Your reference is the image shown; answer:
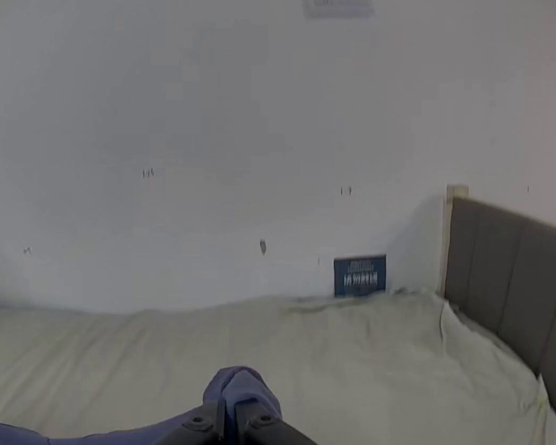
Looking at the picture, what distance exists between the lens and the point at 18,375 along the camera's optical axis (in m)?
0.523

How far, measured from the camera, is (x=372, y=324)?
0.739 m

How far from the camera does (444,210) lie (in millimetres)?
894

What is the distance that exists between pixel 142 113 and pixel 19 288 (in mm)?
966

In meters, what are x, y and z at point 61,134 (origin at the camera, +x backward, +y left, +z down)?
(-0.878, 0.755, -0.349)

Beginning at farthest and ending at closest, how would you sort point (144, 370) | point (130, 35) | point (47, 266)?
point (47, 266)
point (130, 35)
point (144, 370)

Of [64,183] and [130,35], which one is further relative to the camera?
[64,183]

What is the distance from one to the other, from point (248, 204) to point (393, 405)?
2.242 feet

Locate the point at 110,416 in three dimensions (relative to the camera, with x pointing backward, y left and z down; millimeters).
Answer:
(-436, 316, 368)

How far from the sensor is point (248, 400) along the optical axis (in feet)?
0.330

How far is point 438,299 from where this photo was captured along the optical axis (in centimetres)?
80.0

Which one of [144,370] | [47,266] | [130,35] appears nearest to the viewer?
[144,370]

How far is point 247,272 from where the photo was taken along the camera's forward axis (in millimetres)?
973

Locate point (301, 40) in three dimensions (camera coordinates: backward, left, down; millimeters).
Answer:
(-838, -87, -560)

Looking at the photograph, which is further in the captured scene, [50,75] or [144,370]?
[50,75]

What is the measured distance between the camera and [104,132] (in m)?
0.883

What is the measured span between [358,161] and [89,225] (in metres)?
0.937

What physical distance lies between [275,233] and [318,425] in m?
0.612

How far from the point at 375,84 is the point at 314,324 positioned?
731 millimetres

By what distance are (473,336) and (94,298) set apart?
4.063 ft

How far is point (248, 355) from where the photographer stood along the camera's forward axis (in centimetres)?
64.6

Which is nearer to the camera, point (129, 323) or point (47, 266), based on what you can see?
point (129, 323)

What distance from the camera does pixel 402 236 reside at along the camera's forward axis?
94.9 centimetres
